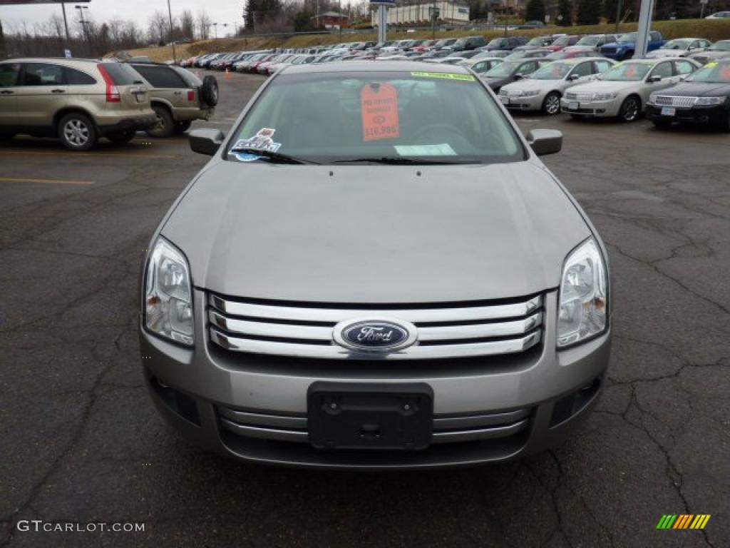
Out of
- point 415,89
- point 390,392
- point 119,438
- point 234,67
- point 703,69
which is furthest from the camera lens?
point 234,67

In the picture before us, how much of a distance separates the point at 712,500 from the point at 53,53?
246ft

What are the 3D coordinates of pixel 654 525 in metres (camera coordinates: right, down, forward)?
(1.04, 0.91, 2.17)

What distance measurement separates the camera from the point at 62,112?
10625mm

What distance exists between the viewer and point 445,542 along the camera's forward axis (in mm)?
2115

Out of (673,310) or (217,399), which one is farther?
(673,310)

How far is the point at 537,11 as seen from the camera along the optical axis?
250ft

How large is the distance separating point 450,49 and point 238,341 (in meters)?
42.7

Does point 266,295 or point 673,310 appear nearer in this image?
point 266,295

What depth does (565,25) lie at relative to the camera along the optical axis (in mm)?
69500

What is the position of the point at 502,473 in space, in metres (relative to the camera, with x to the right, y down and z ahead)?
(0.56, 0.81, 2.46)

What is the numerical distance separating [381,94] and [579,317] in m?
1.93

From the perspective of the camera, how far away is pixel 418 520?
7.25 ft

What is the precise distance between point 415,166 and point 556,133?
139 centimetres

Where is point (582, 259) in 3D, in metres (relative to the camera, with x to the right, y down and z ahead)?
(0.81, -0.05, 2.23)

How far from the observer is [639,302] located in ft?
13.7

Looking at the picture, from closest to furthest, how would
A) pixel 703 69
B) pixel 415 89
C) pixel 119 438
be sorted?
pixel 119 438
pixel 415 89
pixel 703 69

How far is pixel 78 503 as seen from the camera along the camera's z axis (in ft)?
7.46

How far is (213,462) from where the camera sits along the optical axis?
2.50 metres

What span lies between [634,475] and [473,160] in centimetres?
160

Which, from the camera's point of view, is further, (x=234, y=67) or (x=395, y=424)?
(x=234, y=67)

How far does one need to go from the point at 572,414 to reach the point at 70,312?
3301mm

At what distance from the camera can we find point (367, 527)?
218cm
